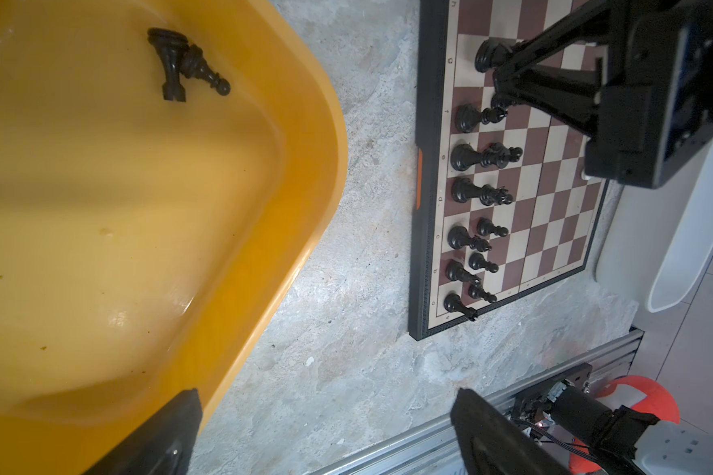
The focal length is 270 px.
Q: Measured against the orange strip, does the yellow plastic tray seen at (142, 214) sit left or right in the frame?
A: left
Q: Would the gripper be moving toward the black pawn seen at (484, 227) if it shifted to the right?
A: Yes
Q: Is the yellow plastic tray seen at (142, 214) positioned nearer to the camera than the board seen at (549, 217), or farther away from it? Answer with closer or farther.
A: closer
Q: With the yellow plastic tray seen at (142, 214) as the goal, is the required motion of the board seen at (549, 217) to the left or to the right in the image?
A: left
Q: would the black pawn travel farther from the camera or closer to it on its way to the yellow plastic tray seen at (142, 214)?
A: closer
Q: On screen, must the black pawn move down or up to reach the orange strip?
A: up
